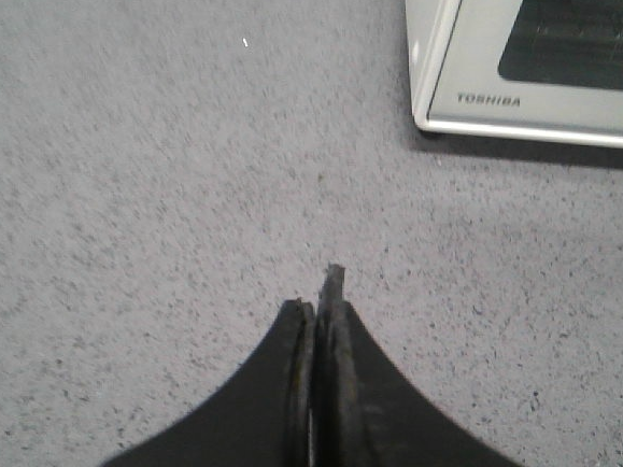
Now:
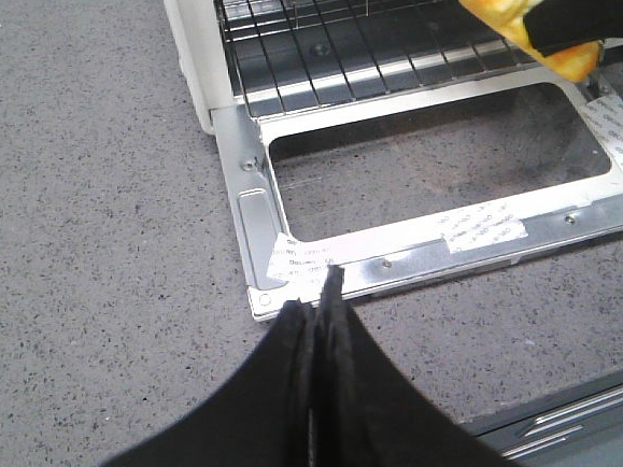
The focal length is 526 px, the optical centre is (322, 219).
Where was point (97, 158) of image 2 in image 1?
[290, 120]
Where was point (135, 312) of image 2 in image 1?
[295, 276]
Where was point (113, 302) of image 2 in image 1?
[276, 259]
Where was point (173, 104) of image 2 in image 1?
[376, 94]
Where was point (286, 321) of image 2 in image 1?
on the gripper
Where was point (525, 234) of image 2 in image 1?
out of view
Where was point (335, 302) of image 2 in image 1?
on the gripper
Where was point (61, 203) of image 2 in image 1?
[248, 150]
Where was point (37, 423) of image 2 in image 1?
[172, 351]
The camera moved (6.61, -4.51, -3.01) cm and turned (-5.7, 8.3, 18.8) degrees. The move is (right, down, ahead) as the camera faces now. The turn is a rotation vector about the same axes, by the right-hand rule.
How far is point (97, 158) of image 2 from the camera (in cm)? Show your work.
Same point in image 1: (290, 120)
Lens distortion: small
Corrected for the turn = (290, 120) rotated by (5.7, -8.3, -18.8) degrees = (171, 92)
Parallax in x = 171 - 97 = 74 px
Pixels from centre = 171 - 322 = -151 px
Depth = (focal length * move right - pixels from centre * move ahead) / parallax = (526 * 6.61 - (-151) * (-3.01)) / 74 = (3476.86 - 454.51) / 74 = 3022.35 / 74 = 40.8 cm
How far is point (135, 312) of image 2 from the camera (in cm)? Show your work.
Same point in image 1: (295, 276)
Lens distortion: small
Corrected for the turn = (295, 276) rotated by (5.7, -8.3, -18.8) degrees = (231, 243)
Parallax in x = 231 - 135 = 96 px
Pixels from centre = 231 - 322 = -91 px
Depth = (focal length * move right - pixels from centre * move ahead) / parallax = (526 * 6.61 - (-91) * (-3.01)) / 96 = (3476.86 - 273.91) / 96 = 3202.95 / 96 = 33.4 cm
